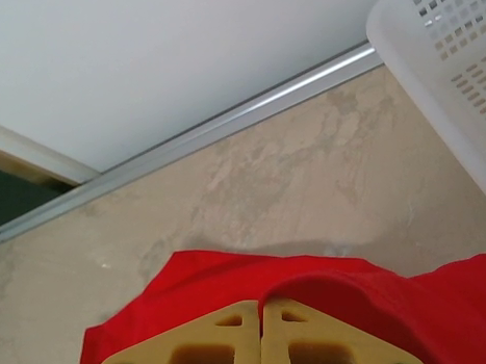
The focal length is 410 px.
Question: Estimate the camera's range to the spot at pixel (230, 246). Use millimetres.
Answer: 490

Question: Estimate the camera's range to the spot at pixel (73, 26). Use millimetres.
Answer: 507

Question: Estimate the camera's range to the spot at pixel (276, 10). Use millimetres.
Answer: 494

